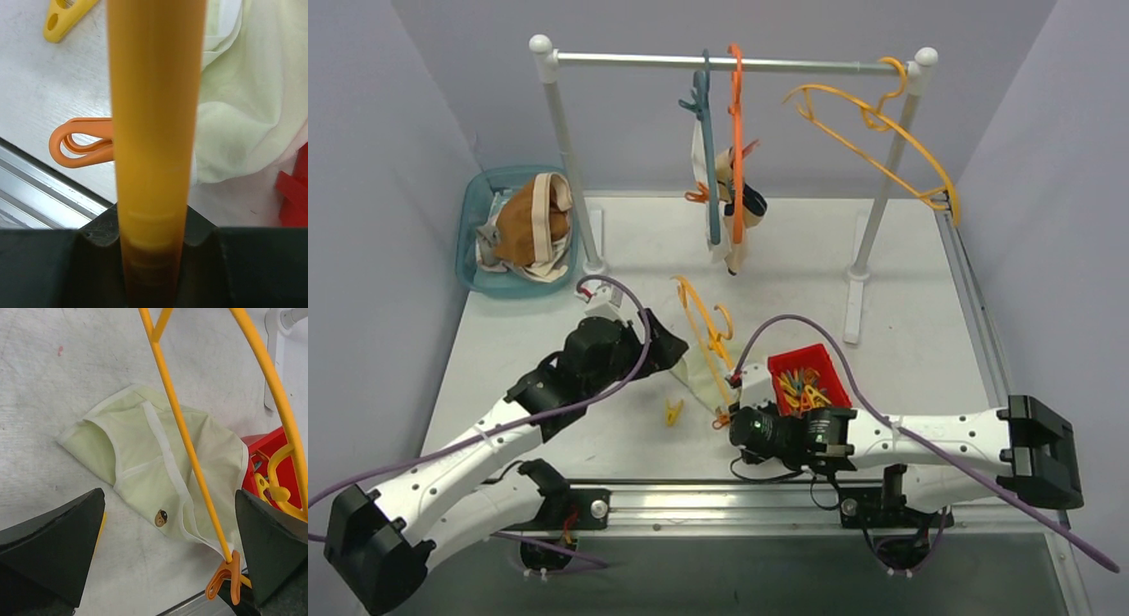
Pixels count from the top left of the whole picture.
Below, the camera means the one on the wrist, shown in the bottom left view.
Robot, how far are your fingertips from the orange clothespin at (236, 579)? Round it.
Answer: The gap is 15 cm.
Robot, how far are your fingertips from the pale cream underwear at (162, 465)? Round it.
Answer: The gap is 18 cm.
